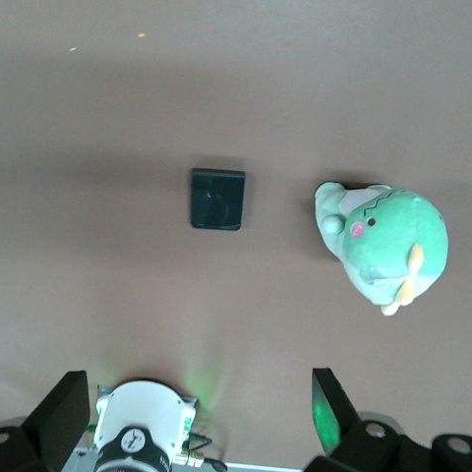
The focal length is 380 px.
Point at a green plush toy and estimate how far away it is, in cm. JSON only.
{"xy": [385, 231], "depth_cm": 36.7}
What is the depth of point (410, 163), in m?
0.498
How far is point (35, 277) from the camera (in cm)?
59.9
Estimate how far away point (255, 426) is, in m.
0.759
